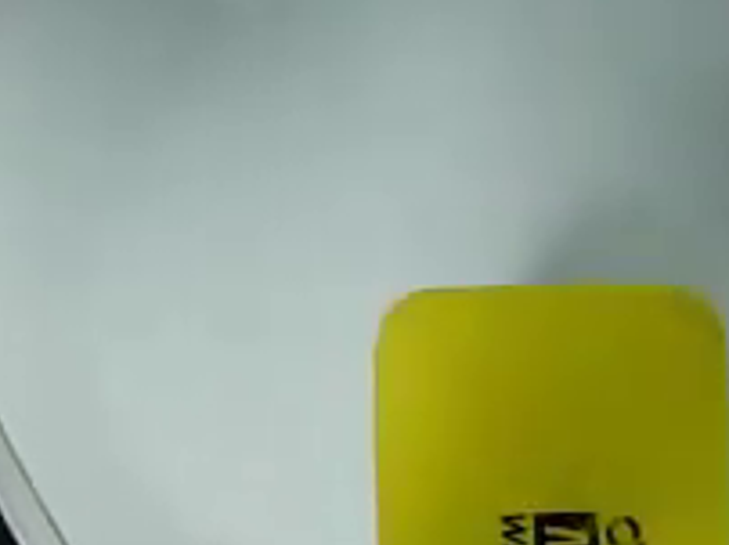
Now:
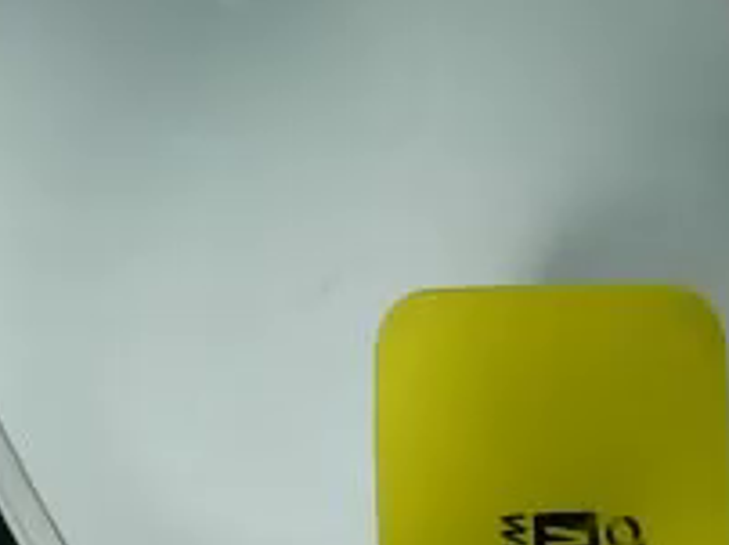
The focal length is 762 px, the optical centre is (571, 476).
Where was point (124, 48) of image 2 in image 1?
[124, 48]
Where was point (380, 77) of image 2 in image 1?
[382, 78]
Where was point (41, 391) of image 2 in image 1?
[41, 392]
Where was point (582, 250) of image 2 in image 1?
[584, 253]
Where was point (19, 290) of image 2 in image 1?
[19, 291]
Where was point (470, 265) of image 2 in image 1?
[472, 267]
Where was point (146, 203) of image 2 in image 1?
[146, 204]
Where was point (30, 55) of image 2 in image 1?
[30, 55]
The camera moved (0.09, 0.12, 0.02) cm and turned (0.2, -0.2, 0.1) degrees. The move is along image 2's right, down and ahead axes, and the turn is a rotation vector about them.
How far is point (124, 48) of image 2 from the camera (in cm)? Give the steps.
Match in image 1: (124, 48)
Lens distortion: too large to triangulate
Estimated depth ≈ 19.9 cm
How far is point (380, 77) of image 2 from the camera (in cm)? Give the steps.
Match in image 1: (382, 78)
Lens distortion: too large to triangulate
Estimated depth ≈ 19.8 cm
